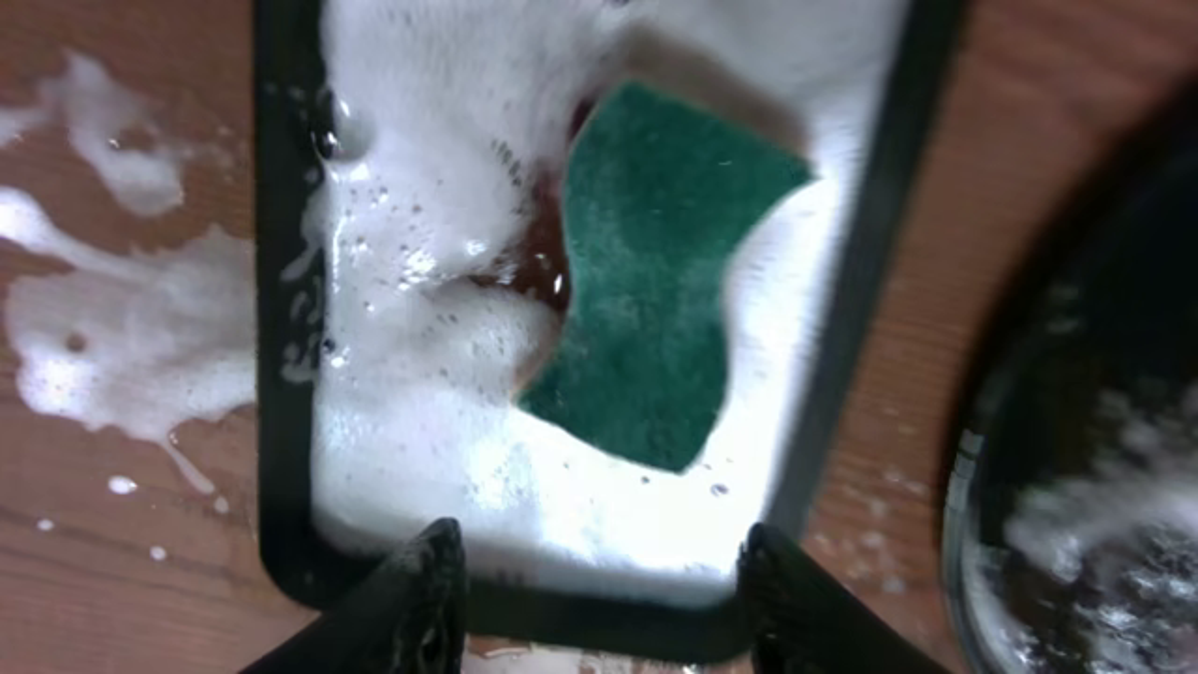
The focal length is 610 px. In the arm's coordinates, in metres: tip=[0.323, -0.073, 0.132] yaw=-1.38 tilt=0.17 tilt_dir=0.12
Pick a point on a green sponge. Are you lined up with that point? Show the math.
Green sponge: at (654, 281)
Spot straight below the gripper: (597, 344)
Offset right in the image ≈ 0.018 m
Offset up in the image ≈ 0.021 m
Image right, in the arm's axes = (cos(yaw), sin(yaw)) = (cos(-1.38), sin(-1.38)) = (0.190, -0.982)
Image up, in the arm's axes = (-sin(yaw), cos(yaw)) = (0.982, 0.190)
Move = offset right × image right + offset up × image up = 0.018 × (0.190, -0.982) + 0.021 × (0.982, 0.190) = (0.024, -0.014) m
New position = tip + move = (0.323, -0.073) + (0.024, -0.014) = (0.347, -0.087) m
Length of the move = √(0.024² + (-0.014)²) = 0.028 m
Lined up (within 0.02 m)? 0.028 ≥ 0.02, so no
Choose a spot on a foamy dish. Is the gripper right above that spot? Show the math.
Foamy dish: at (281, 375)
Spot straight below the gripper: (597, 344)
Offset right in the image ≈ -0.111 m
Offset up in the image ≈ -0.015 m
Image right, in the arm's axes = (cos(yaw), sin(yaw)) = (cos(-1.38), sin(-1.38)) = (0.190, -0.982)
Image up, in the arm's axes = (-sin(yaw), cos(yaw)) = (0.982, 0.190)
Move = offset right × image right + offset up × image up = -0.111 × (0.190, -0.982) + (-0.015) × (0.982, 0.190) = (-0.036, 0.106) m
New position = tip + move = (0.323, -0.073) + (-0.036, 0.106) = (0.287, 0.033) m
Length of the move = √((-0.036)² + 0.106²) = 0.112 m
Lined up (within 0.02 m)? 0.112 ≥ 0.02, so no
